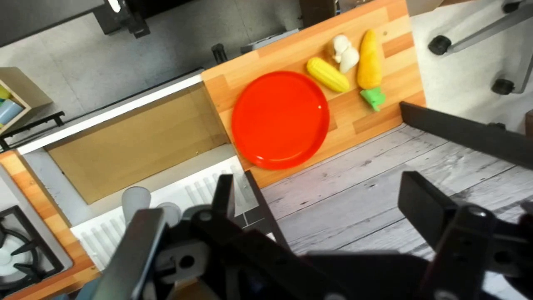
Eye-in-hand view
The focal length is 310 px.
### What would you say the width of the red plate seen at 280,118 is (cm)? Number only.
18

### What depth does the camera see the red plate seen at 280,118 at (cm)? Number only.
55

